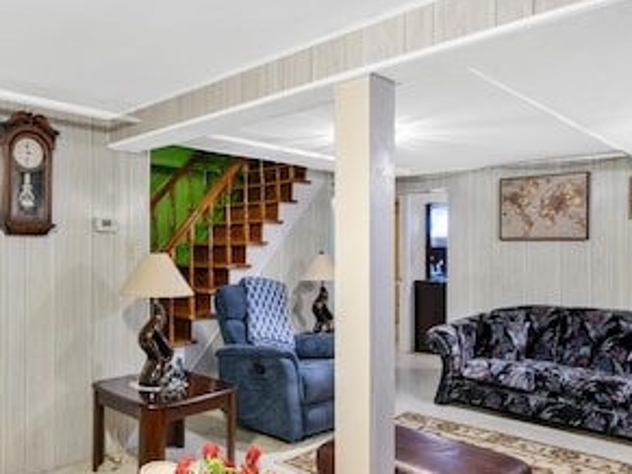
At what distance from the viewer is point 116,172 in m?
3.63

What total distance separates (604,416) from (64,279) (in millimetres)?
4023

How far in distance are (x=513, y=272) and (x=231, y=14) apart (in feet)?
15.9

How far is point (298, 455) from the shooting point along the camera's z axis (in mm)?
3723

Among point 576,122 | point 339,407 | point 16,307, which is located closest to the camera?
point 339,407

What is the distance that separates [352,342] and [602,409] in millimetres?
3083

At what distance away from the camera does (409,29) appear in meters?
2.16

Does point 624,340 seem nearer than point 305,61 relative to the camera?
No

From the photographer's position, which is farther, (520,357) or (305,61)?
(520,357)

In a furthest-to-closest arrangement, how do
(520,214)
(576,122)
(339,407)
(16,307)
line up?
1. (520,214)
2. (576,122)
3. (16,307)
4. (339,407)

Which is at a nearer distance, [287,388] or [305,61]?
[305,61]

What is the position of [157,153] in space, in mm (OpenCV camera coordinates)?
(-1541, -789, 5135)

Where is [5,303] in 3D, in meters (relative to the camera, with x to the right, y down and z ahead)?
(-1.87, 0.40, 3.04)

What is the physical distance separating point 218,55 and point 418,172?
13.3 feet

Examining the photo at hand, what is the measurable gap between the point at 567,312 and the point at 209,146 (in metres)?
3.58

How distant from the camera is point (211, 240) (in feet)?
16.8

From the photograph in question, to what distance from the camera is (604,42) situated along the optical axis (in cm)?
237

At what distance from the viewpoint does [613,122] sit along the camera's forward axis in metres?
3.80

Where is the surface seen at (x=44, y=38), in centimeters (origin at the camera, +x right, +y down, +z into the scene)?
(-115, -83, 220)

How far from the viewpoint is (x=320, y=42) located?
2413mm

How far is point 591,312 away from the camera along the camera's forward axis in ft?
17.6

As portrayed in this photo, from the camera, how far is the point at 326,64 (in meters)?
2.39

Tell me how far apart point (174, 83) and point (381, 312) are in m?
1.65
